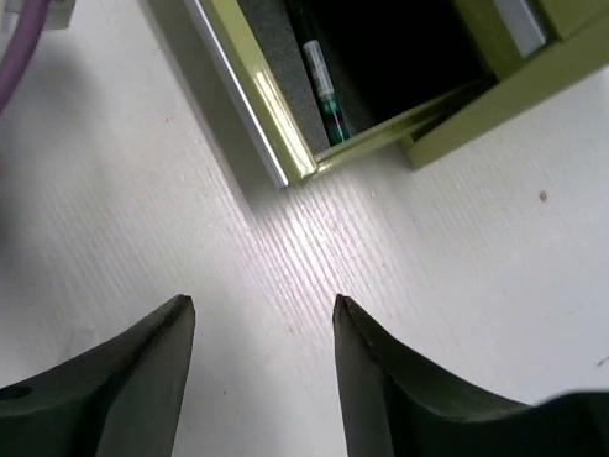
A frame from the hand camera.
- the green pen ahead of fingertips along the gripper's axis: 7 inches
